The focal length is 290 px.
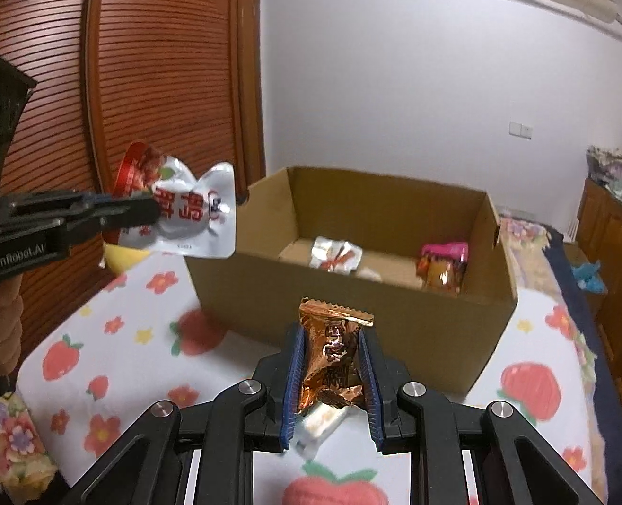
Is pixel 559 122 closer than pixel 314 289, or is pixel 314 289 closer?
pixel 314 289

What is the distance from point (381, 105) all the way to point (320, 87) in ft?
1.548

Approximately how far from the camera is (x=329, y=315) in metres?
0.125

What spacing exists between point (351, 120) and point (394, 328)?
2014 millimetres

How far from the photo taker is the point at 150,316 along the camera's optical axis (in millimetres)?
344

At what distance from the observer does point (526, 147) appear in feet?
4.768

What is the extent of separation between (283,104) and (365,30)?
0.874 m

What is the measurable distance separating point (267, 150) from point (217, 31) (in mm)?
1448

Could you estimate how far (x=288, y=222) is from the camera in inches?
18.06

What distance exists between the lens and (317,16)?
1600 mm

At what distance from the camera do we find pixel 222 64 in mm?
1025

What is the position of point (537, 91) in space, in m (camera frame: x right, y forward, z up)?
(1.427, 1.226, 1.058)

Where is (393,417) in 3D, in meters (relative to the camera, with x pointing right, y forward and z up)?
(0.022, 0.068, -0.045)

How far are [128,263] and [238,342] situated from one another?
475 millimetres

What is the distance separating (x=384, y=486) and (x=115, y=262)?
2.366 ft

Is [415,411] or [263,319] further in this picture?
[263,319]

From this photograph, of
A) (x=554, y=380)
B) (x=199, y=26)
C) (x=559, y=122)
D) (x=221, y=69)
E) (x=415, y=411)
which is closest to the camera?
(x=415, y=411)

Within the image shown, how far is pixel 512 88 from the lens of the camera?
131.1 cm

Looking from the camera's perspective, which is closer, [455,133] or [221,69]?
[221,69]

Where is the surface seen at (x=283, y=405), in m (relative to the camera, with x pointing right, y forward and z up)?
(-0.008, 0.073, -0.043)

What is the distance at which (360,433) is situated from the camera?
0.686 ft

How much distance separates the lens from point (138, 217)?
153 millimetres

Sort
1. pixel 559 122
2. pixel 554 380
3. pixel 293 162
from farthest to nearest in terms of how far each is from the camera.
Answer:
pixel 293 162
pixel 559 122
pixel 554 380
